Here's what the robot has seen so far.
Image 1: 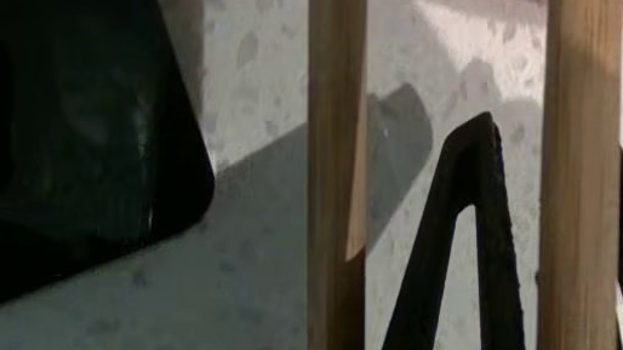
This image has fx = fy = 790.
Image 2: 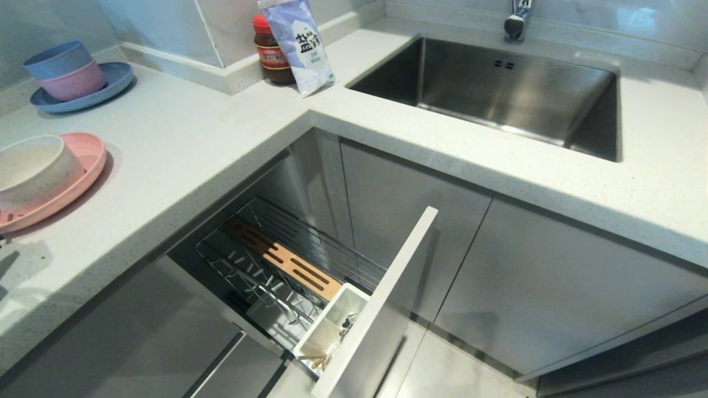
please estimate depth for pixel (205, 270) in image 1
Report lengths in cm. 12.9 cm
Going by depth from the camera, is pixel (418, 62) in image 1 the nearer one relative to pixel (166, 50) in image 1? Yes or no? no
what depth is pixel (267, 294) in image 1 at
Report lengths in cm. 13.3 cm
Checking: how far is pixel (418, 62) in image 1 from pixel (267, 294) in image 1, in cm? 5.0 cm
